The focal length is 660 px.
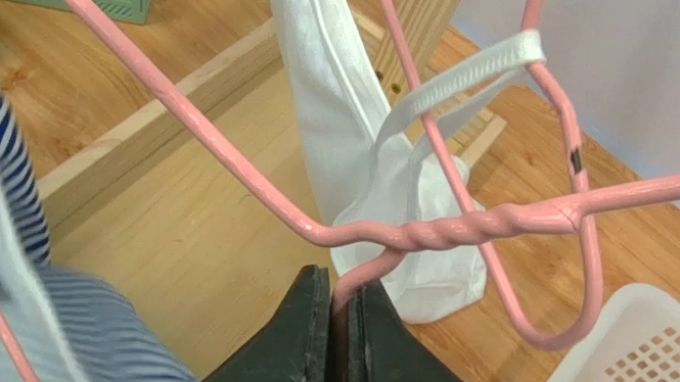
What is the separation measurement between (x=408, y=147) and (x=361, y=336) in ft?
0.523

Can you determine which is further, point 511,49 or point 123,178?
point 123,178

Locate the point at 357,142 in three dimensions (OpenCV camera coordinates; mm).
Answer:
(8, -22, 297)

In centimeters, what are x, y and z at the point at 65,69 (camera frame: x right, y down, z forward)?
(-25.0, -11.1, 60.6)

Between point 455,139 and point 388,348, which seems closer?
point 388,348

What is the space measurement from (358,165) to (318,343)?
204 millimetres

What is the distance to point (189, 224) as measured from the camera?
550 millimetres

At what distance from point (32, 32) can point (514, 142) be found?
49.0 cm

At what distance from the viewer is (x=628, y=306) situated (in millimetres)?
501

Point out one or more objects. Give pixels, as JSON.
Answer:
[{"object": "twisted wire", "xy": [438, 228]}]

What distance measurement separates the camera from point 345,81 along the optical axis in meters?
0.290

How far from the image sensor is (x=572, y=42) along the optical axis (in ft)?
2.300

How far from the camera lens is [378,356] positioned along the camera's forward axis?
0.305 ft

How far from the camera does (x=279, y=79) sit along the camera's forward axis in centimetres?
65.7

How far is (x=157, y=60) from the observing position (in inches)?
25.09

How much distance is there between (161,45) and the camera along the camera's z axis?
2.131 feet

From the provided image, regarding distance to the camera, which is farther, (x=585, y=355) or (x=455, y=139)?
(x=455, y=139)

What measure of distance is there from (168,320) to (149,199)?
0.355 feet
